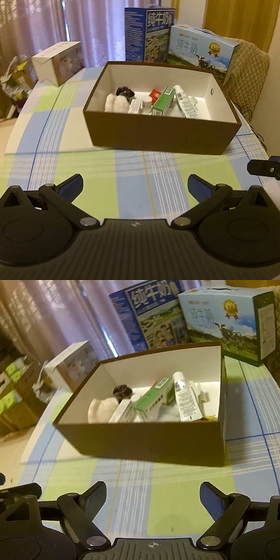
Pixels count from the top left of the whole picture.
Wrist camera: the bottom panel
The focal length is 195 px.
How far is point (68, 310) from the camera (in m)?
1.252
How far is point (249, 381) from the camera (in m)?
0.437
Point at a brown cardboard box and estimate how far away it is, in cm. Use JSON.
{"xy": [148, 440], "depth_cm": 32.2}
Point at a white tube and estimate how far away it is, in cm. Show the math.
Position in the image: (185, 397)
Endpoints: (175, 398), (196, 393)
Apparent size = √((196 − 175)² + (398 − 393)²) = 22 px
Real size ≈ 4.8 cm
Depth = focal length × real size ÷ apparent size = 195 × 4.8 ÷ 22 = 42.5 cm
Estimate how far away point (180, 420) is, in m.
0.397
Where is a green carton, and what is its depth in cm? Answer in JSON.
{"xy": [153, 397], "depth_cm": 42.1}
